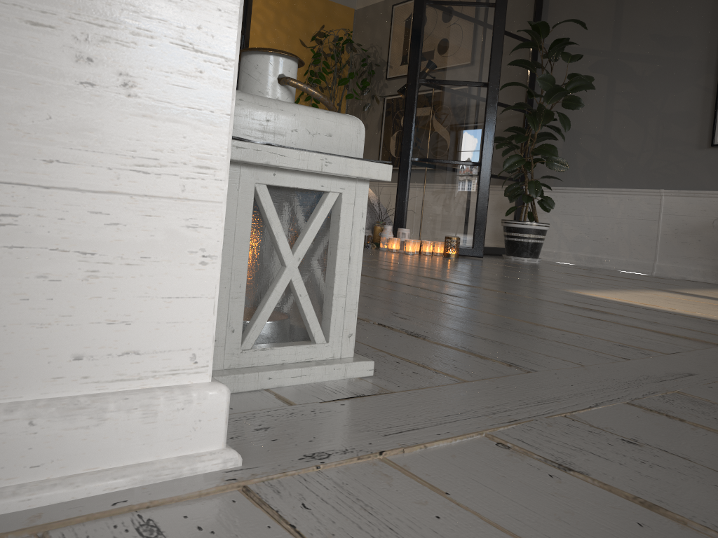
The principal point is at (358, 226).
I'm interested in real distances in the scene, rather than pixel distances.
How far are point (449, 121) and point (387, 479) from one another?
3.94 meters

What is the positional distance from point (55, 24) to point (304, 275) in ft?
1.68

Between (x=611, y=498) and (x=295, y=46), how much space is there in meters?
6.71

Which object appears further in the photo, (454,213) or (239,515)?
(454,213)

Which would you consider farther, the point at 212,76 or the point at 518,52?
the point at 518,52

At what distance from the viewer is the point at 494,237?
16.6 ft

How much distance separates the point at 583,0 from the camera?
4895 mm

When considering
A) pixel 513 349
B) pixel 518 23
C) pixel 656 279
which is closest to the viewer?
pixel 513 349

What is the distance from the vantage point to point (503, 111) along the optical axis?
4691 millimetres

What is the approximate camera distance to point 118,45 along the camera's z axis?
1.65 ft

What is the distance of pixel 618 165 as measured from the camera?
15.0ft

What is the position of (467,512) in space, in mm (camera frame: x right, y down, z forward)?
(93, 245, 531)

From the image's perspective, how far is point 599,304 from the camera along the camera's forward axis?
2.21m

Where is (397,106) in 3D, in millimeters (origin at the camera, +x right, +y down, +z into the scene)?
(412, -1268, 6561)

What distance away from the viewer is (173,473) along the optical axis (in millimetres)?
532

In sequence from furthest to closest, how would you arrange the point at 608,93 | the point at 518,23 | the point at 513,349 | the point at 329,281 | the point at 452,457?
the point at 518,23 > the point at 608,93 > the point at 513,349 > the point at 329,281 > the point at 452,457

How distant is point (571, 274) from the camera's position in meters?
3.59

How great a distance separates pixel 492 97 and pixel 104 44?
4.03 m

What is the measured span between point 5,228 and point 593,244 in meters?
4.70

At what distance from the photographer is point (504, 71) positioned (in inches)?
196

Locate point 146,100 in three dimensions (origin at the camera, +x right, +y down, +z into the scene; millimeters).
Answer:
(-178, -106, 521)

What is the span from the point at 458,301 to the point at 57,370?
154 cm

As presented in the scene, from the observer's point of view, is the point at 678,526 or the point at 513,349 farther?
the point at 513,349
